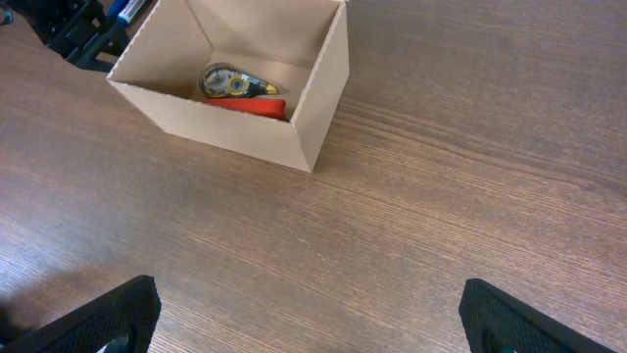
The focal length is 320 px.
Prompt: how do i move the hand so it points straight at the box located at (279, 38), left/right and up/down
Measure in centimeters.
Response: Relative to where the gripper currently aims, the box located at (279, 38) lies 3.7 cm to the left and 6.3 cm up.

